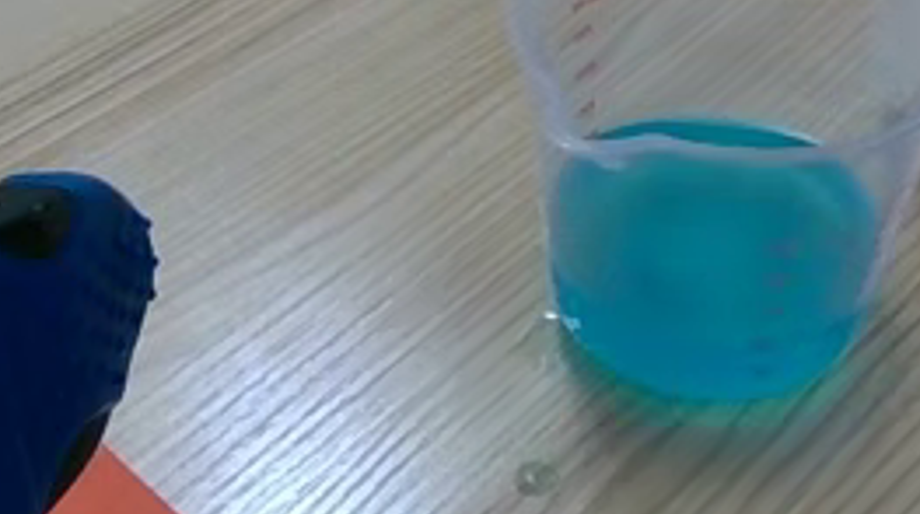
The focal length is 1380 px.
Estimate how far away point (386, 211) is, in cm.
35.6
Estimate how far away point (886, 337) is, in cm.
32.5
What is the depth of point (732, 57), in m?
0.34
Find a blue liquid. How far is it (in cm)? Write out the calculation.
Location: (711, 277)
Edges: (554, 277), (869, 277)
Apparent size = 869 − 554 = 315 px
Physical size ≈ 6.8 cm
Distance = focal length × physical size / apparent size = 1380 × 6.8 / 315 = 29.8 cm
